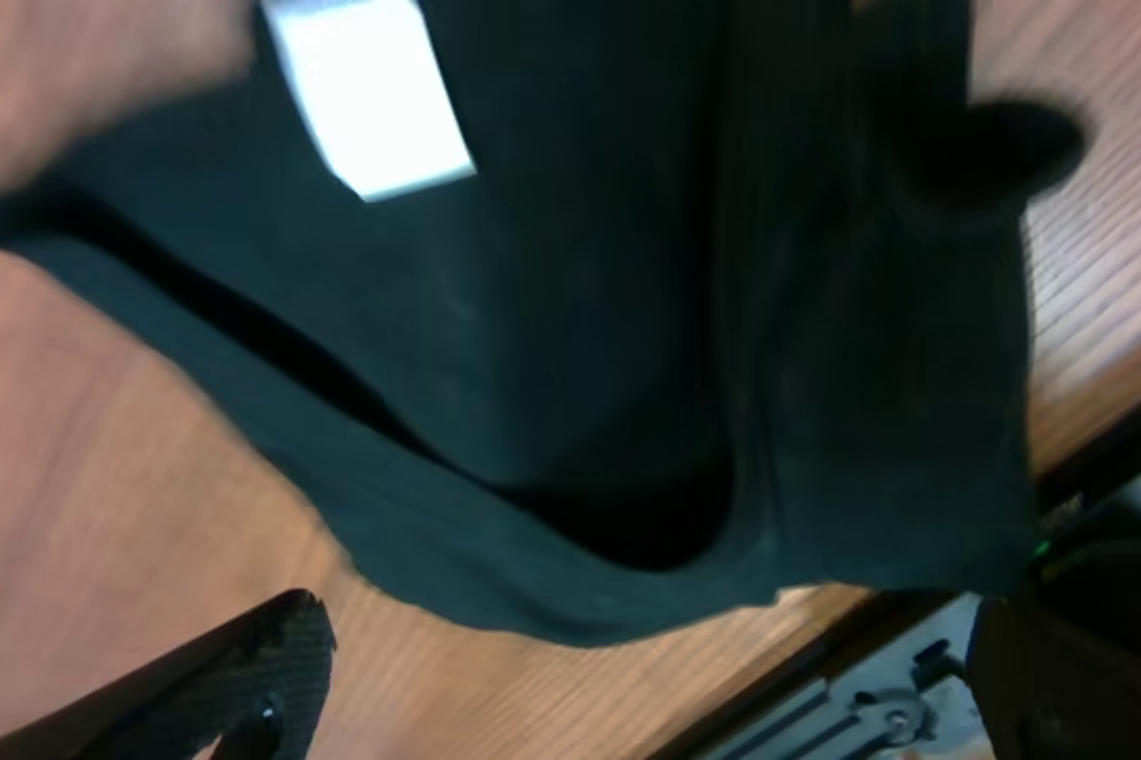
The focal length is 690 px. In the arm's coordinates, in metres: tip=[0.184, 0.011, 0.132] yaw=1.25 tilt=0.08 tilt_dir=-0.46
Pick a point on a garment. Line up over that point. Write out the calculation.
Garment: pixel (620, 372)
Going straight down, the gripper lands at: (657, 274)
Offset right in the image ≈ -0.013 m
Offset up in the image ≈ -0.035 m
Image right, in the arm's axes = (cos(yaw), sin(yaw)) = (cos(1.25), sin(1.25)) = (0.315, 0.949)
Image up, in the arm's axes = (-sin(yaw), cos(yaw)) = (-0.949, 0.315)
Move = offset right · image right + offset up · image up = -0.013 · (0.315, 0.949) + (-0.035) · (-0.949, 0.315) = (0.029, -0.023) m
Goal = tip + move = (0.184, 0.011) + (0.029, -0.023) = (0.213, -0.012) m
Distance to move = √(0.029² + (-0.023)²) = 0.037 m
Lined up already (within 0.02 m)? 0.037 ≥ 0.02, so no
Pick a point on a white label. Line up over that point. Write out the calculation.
White label: pixel (356, 53)
Going straight down, the gripper lands at: (657, 274)
Offset right in the image ≈ -0.085 m
Offset up in the image ≈ 0.062 m
Image right, in the arm's axes = (cos(yaw), sin(yaw)) = (cos(1.25), sin(1.25)) = (0.315, 0.949)
Image up, in the arm's axes = (-sin(yaw), cos(yaw)) = (-0.949, 0.315)
Move = offset right · image right + offset up · image up = -0.085 · (0.315, 0.949) + 0.062 · (-0.949, 0.315) = (-0.086, -0.061) m
Goal = tip + move = (0.184, 0.011) + (-0.086, -0.061) = (0.098, -0.050) m
Distance to move = √((-0.086)² + (-0.061)²) = 0.105 m
Lined up already (within 0.02 m)? 0.105 ≥ 0.02, so no
